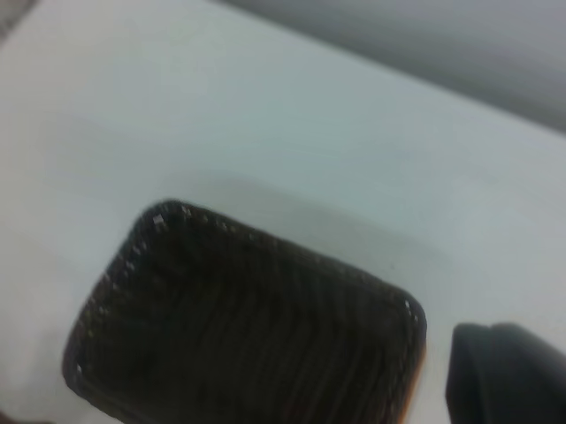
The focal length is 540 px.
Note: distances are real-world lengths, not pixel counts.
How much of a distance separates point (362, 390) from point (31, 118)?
0.558m

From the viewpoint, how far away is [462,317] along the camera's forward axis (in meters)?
0.551

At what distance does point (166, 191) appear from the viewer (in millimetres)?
660

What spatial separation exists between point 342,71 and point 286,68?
2.86 inches

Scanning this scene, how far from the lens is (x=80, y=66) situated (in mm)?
761

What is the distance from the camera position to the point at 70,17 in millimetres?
799

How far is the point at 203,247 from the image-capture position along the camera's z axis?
1.888 feet

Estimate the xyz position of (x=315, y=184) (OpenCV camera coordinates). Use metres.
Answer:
(0.044, -0.038, 0.632)

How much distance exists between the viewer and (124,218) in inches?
25.72

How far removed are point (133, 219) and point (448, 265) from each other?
36.7 centimetres

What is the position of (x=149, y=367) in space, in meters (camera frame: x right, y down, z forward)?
(-0.136, 0.160, 0.571)

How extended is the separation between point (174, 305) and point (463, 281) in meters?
0.311

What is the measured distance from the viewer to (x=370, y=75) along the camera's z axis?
673 mm

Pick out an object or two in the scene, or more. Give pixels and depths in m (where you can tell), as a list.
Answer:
- brown basket (414, 382)
- black basket (248, 326): 0.576 m

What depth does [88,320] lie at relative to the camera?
0.524m
